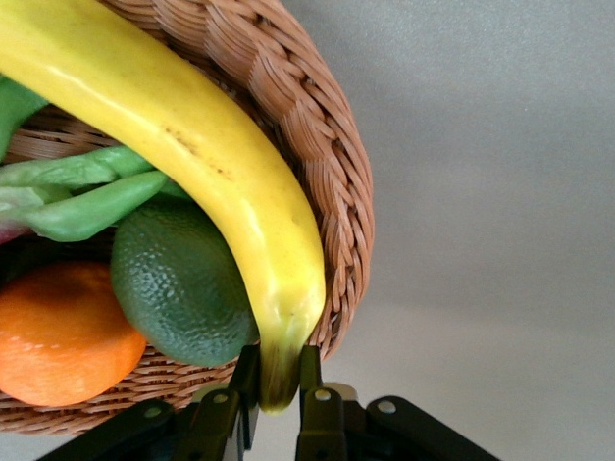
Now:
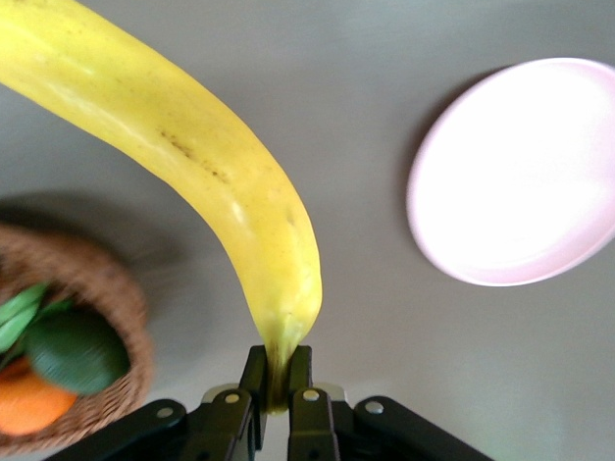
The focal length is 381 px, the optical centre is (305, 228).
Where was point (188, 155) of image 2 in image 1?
moved
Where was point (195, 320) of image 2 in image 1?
hidden
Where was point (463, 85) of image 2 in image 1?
out of view
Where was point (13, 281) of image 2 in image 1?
hidden
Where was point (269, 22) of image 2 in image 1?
out of view
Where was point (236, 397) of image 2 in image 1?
on the gripper
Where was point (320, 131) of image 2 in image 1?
out of view
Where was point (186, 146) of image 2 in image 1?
moved
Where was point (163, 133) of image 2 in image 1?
moved
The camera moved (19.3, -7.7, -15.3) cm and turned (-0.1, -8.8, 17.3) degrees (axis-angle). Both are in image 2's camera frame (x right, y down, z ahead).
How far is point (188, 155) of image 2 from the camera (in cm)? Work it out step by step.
Match in image 1: it moved, so can't triangulate
Estimated depth ≈ 12.0 cm
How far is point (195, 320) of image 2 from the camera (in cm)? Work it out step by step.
Match in image 1: hidden, so can't triangulate
Estimated depth ≈ 39.0 cm
